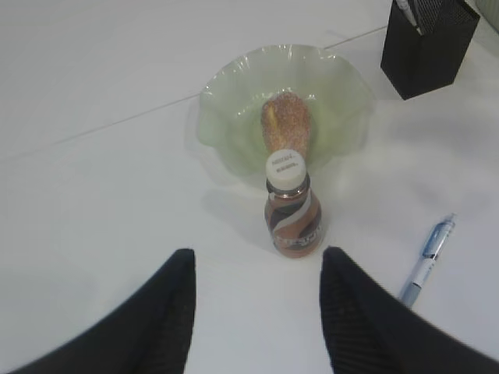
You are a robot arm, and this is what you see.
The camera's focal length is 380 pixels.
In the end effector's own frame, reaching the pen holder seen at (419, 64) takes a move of 20 cm right, 3 cm up and 38 cm forward.
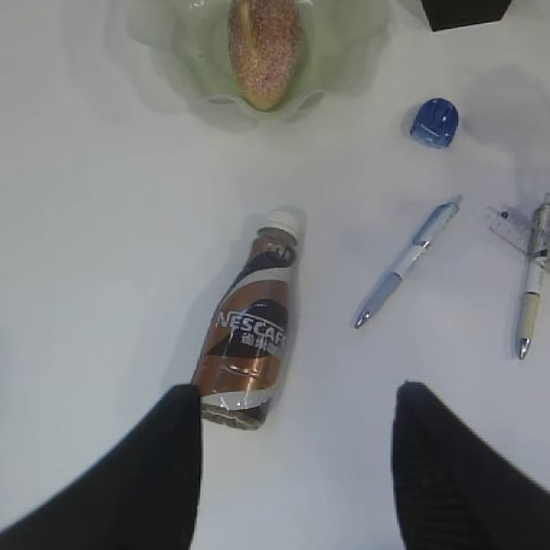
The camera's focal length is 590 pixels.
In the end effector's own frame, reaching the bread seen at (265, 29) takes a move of 2 cm left, 8 cm up and 42 cm forward.
